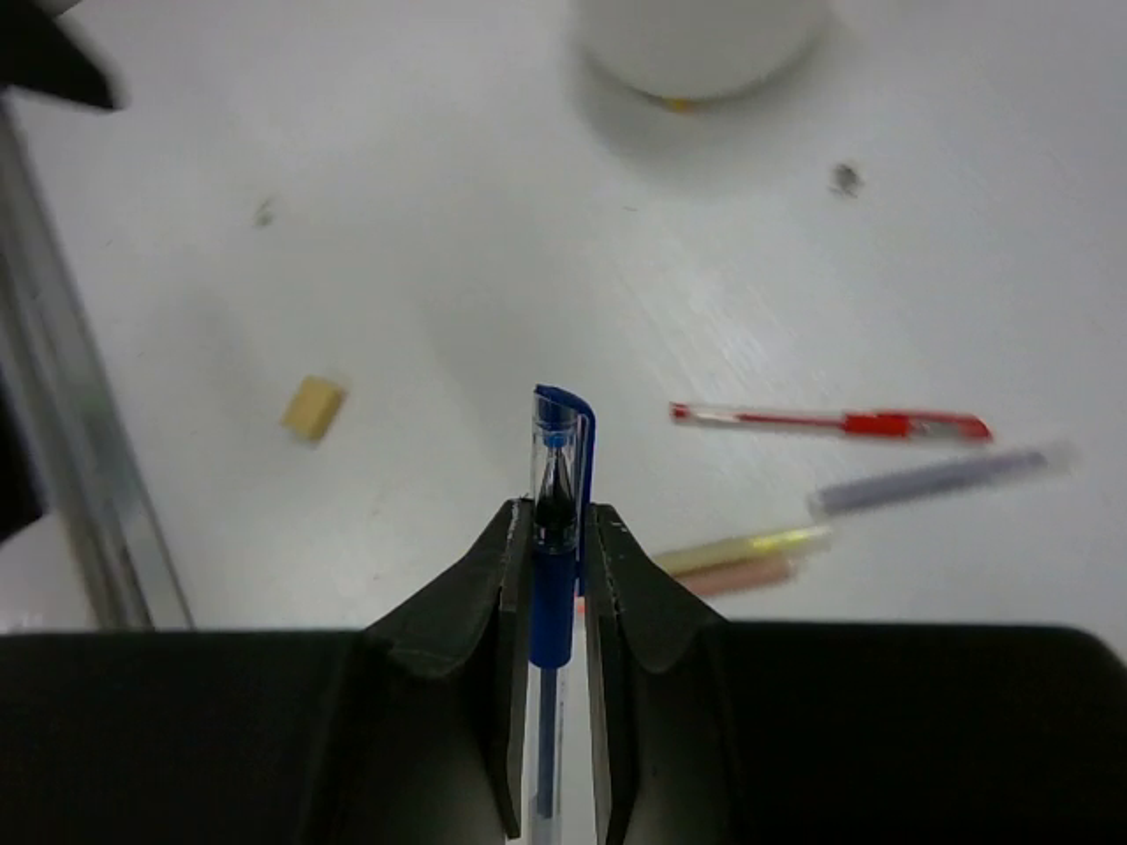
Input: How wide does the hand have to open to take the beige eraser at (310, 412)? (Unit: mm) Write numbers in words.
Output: Twenty-five millimetres
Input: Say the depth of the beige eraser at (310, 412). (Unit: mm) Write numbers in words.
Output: Three hundred ninety millimetres
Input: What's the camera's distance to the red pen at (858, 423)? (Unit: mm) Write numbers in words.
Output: Three hundred thirty-three millimetres
